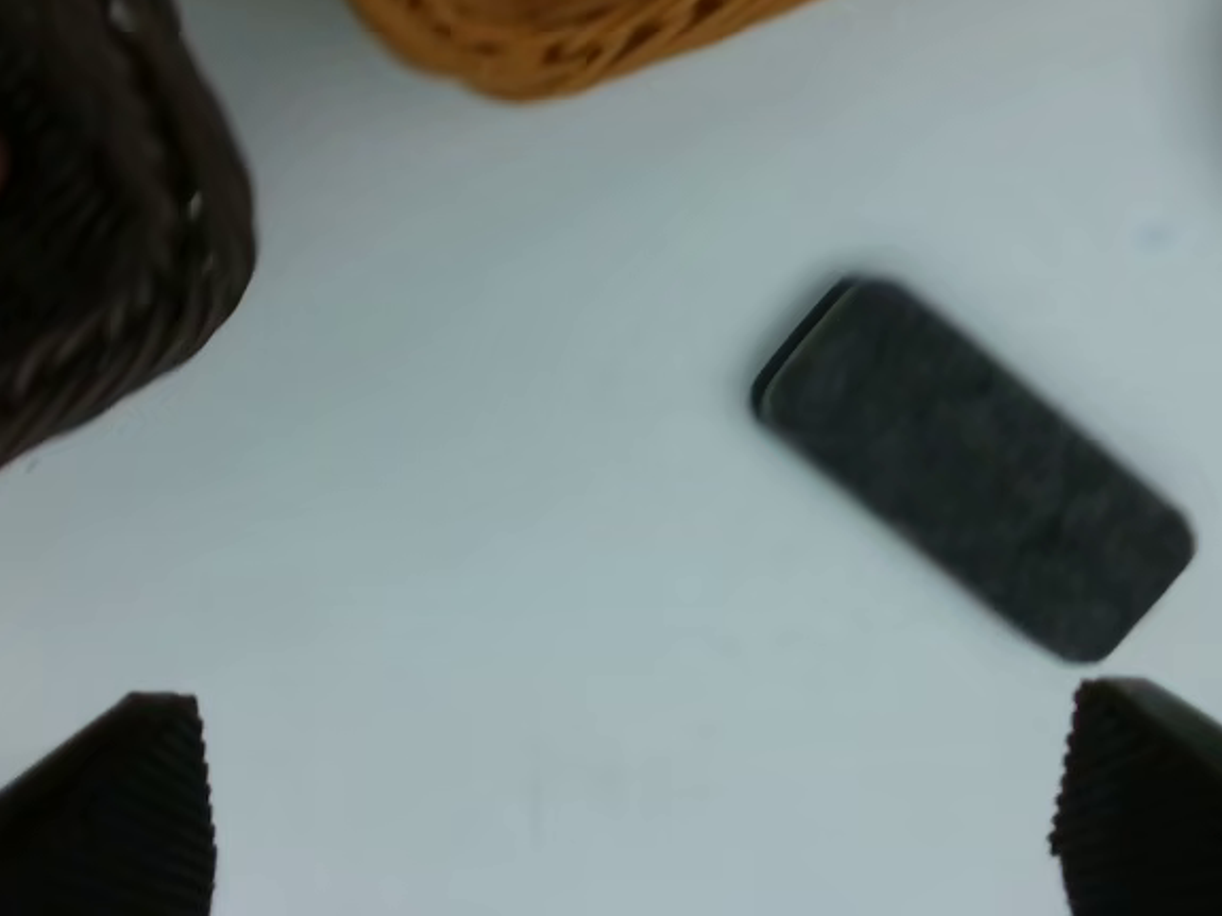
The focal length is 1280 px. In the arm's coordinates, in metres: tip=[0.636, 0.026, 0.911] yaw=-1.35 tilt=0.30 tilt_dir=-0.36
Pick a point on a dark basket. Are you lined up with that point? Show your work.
Dark basket: at (122, 120)
Spot straight below the gripper: (472, 419)
Error right in the picture ≈ -0.061 m
Error up in the picture ≈ 0.064 m
Picture right, in the arm's axes = (cos(yaw), sin(yaw)) = (cos(-1.35), sin(-1.35)) = (0.219, -0.976)
Picture up, in the arm's axes = (-sin(yaw), cos(yaw)) = (0.976, 0.219)
Move = error right · picture right + error up · picture up = -0.061 · (0.219, -0.976) + 0.064 · (0.976, 0.219) = (0.049, 0.074) m
New position = tip + move = (0.636, 0.026) + (0.049, 0.074) = (0.685, 0.100) m
Distance to move = √(0.049² + 0.074²) = 0.089 m
Lined up (within 0.02 m)? 0.089 ≥ 0.02, so no
